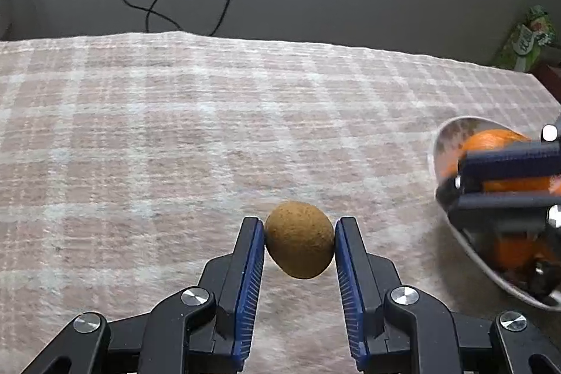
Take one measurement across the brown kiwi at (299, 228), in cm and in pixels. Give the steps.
True span ≈ 2.7 cm
Edge pixels: (299, 201), (299, 278)
Apparent span = 278 - 201 = 77 px
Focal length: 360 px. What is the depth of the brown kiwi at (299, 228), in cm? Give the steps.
Distance from the camera = focal length * true span / apparent span = 360 * 2.7 / 77 = 12.6 cm
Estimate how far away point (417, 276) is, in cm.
19.4
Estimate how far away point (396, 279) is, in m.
0.088
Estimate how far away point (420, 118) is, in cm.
31.5
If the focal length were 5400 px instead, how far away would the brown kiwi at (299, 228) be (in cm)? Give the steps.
Distance from the camera = focal length * true span / apparent span = 5400 * 2.7 / 77 = 189.4 cm
